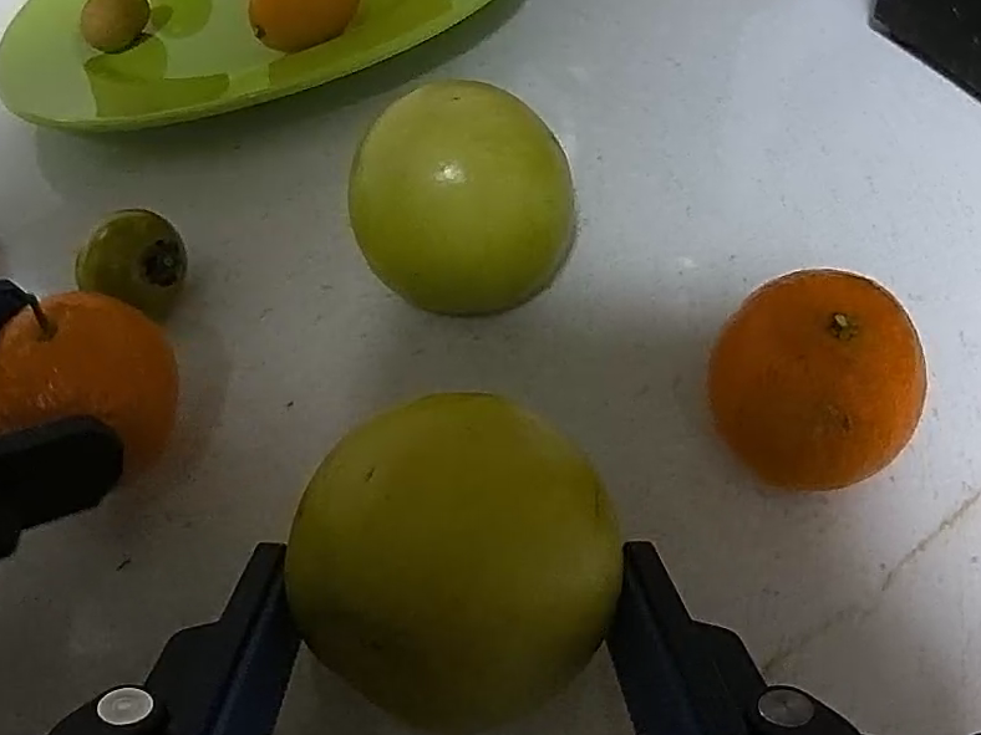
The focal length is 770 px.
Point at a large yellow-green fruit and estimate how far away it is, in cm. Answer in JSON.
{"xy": [452, 572], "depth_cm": 9.4}
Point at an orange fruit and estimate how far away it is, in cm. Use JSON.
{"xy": [818, 369], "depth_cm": 11.8}
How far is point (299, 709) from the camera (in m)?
0.126
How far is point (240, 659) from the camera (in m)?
0.088
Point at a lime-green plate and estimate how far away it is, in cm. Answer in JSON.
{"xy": [203, 61], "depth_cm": 24.8}
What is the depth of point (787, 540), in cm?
13.4
